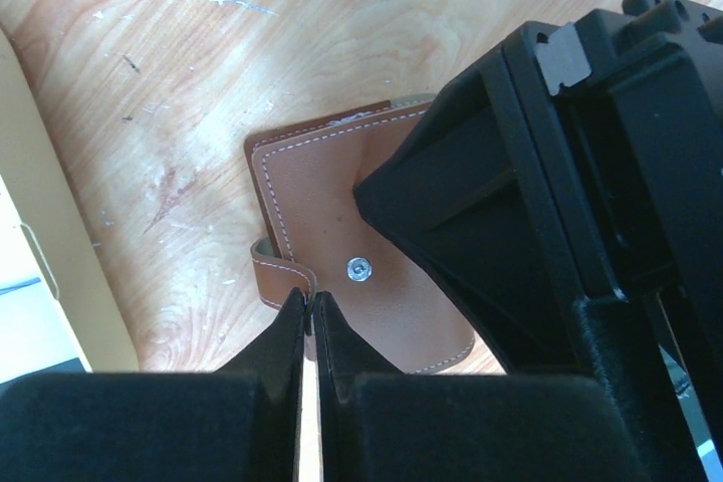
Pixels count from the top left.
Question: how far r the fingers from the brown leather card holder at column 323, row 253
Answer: 1.7 cm

